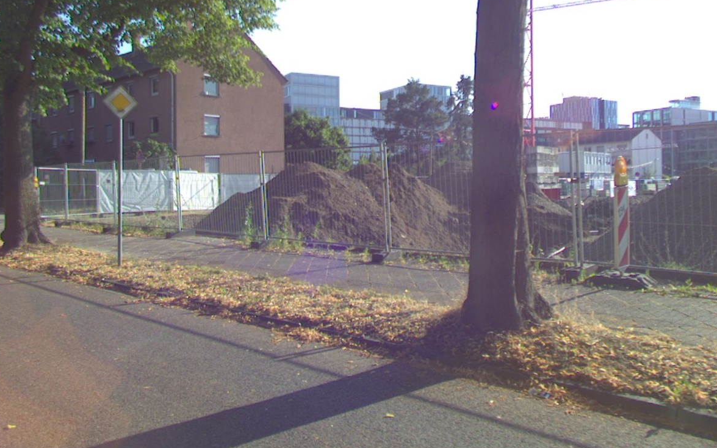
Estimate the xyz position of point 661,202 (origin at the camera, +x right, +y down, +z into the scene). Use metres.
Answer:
(30.67, -2.12, 60.89)

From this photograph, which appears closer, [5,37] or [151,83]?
[5,37]

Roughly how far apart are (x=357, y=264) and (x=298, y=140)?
2414 inches

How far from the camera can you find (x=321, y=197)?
2154cm

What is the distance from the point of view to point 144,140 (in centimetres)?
4294

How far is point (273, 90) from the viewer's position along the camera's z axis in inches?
1812

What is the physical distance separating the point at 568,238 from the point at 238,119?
28.2 metres

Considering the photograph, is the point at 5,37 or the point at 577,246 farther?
the point at 577,246

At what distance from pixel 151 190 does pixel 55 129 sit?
31.3 metres

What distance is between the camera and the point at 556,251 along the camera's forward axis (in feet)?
68.2

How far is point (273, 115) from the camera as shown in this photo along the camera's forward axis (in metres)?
46.2

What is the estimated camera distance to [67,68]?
14173mm

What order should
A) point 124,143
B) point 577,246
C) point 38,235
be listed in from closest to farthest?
point 38,235, point 577,246, point 124,143

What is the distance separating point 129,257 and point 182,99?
30.9 metres

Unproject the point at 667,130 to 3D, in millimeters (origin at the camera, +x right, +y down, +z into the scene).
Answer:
(3832, -1128, 7392)

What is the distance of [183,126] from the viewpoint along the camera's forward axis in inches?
1595

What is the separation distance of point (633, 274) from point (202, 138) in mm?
37365

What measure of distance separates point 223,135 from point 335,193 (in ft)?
76.4

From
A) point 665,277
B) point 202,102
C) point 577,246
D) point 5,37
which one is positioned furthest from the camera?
point 202,102

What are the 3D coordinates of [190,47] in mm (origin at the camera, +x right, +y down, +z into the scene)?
(-4312, -4384, 15390)

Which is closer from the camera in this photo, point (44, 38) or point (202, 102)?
point (44, 38)

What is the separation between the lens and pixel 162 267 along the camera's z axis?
1048 centimetres

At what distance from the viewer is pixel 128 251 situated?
12941 mm
